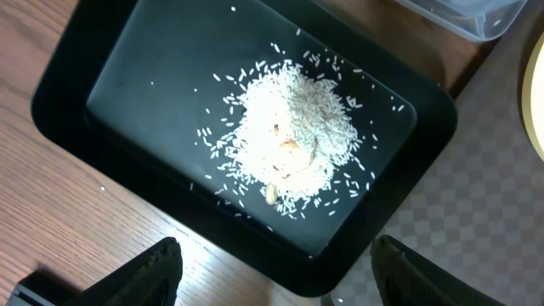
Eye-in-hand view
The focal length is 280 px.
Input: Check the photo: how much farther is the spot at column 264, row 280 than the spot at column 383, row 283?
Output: 0.173 m
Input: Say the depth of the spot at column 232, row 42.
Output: 0.225 m
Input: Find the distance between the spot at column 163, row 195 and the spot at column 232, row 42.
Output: 0.137 m
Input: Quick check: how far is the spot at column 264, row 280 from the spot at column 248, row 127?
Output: 0.145 m
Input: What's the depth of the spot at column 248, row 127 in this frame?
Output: 0.233 m
